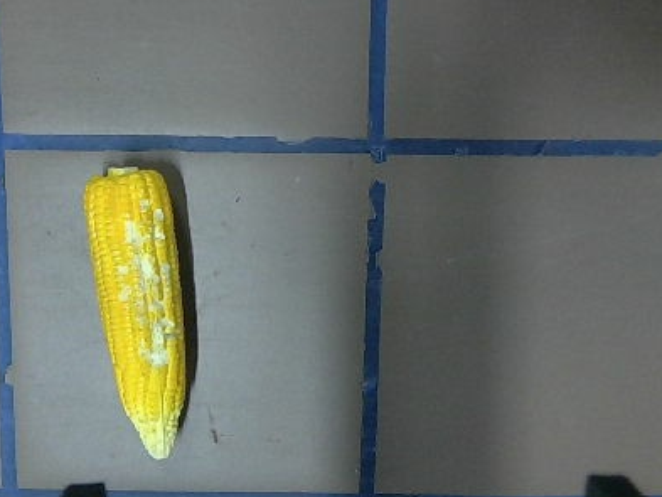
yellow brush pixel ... not in view
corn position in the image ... <137, 310>
